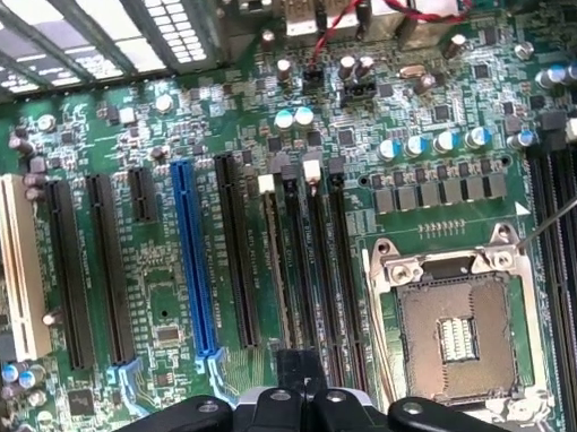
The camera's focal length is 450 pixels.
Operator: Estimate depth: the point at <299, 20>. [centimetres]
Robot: It's roughly 19.9 centimetres from the lens.
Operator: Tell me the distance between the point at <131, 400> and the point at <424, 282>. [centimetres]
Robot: I'd say 14.5 centimetres.
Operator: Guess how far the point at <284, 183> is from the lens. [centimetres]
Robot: I'd estimate 20.1 centimetres.
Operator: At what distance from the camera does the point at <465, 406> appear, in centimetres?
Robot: The camera is 20.7 centimetres from the point at <465, 406>.
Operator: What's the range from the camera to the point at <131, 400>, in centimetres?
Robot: Around 19.4 centimetres.
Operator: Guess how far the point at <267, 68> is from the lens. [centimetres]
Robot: Its depth is about 21.5 centimetres.
